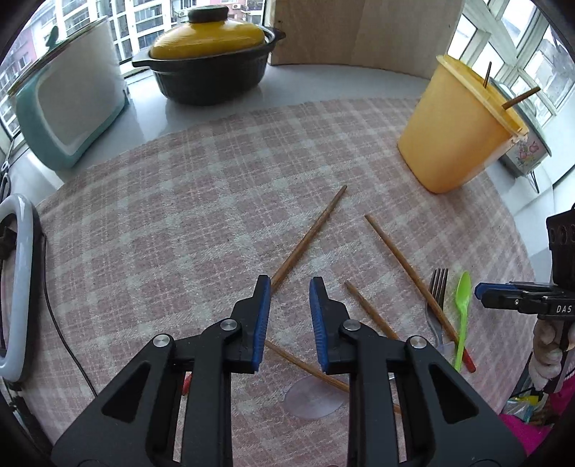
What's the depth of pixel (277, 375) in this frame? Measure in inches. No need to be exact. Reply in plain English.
Relative to the camera, pixel (277, 375) sits at a depth of 5 in.
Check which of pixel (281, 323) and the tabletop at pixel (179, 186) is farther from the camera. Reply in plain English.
When pixel (281, 323) and the tabletop at pixel (179, 186) are compared by camera distance, the farther is the tabletop at pixel (179, 186).
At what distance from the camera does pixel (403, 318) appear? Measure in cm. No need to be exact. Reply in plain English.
Pixel (403, 318) has a depth from the camera of 16 cm.
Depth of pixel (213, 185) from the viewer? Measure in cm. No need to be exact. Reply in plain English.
Pixel (213, 185) has a depth from the camera of 18 cm.
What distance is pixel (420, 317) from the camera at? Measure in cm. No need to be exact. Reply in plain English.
The z-distance from the camera to pixel (420, 317) is 16 cm.
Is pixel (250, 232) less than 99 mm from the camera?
no
